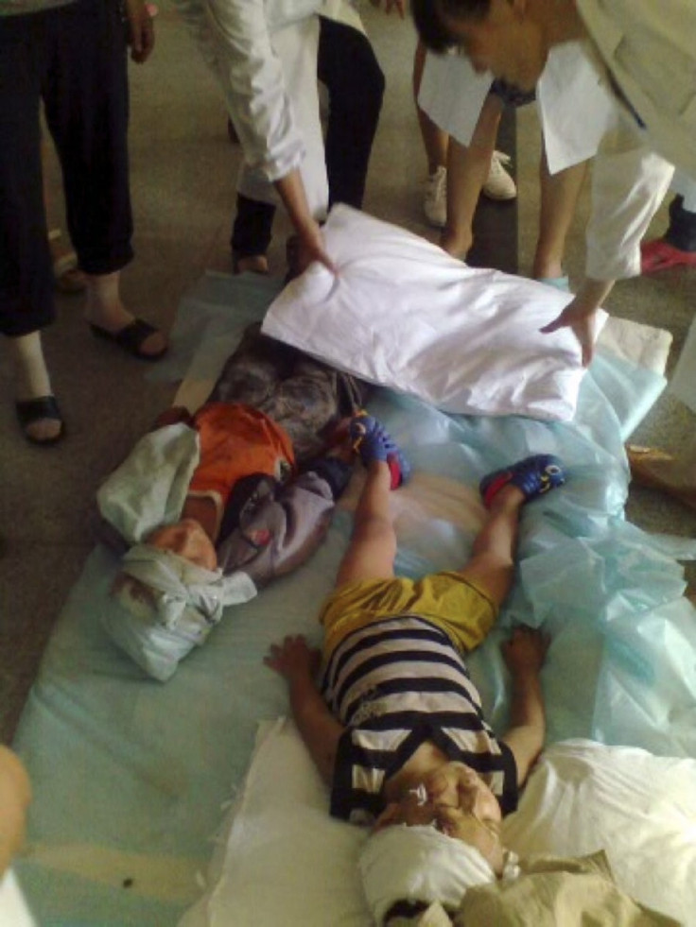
(1) What's the minimum gripper opening that fits around the black sandal on foot at (130,338)?
Solution: A gripper closing on the black sandal on foot at (130,338) needs an opening of about 8cm.
(2) Would the blue sandal at (525,477) go between two walls 4cm apart? Reply YES or NO.
Solution: NO
(3) How much is the distance from the blue sandal at (525,477) to the white pillow at (430,324)?
Solution: The blue sandal at (525,477) and the white pillow at (430,324) sit about 41cm from each other.
